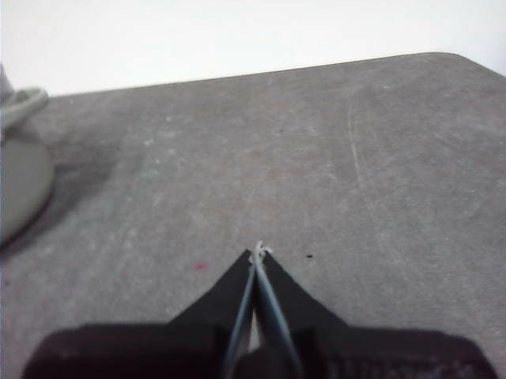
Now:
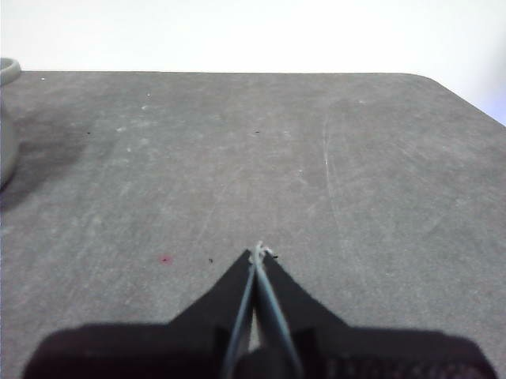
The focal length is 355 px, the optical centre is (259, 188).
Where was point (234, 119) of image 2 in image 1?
[257, 120]
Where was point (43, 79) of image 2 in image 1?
[72, 101]
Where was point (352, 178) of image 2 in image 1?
[383, 167]
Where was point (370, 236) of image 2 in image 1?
[407, 227]
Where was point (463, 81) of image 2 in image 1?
[494, 54]
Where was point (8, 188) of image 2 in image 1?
[48, 209]
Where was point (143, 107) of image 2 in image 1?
[168, 118]
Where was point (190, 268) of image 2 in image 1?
hidden
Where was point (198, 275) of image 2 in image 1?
hidden
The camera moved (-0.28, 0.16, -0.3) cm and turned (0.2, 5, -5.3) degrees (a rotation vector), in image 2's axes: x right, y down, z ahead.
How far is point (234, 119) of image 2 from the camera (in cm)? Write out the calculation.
Match in image 1: (257, 120)
Lens distortion: small
With the camera's turn undone = (257, 120) rotated by (-0.2, -5, 5.3) degrees = (232, 120)
Parallax in x = 232 - 234 = -2 px, too small to triangulate
Depth by eye ≈ 53.2 cm
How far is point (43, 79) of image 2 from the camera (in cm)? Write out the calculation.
Match in image 1: (72, 101)
Lens distortion: small
With the camera's turn undone = (72, 101) rotated by (-0.2, -5, 5.3) degrees = (40, 79)
Parallax in x = 40 - 43 = -3 px, too small to triangulate
Depth by eye ≈ 66.2 cm
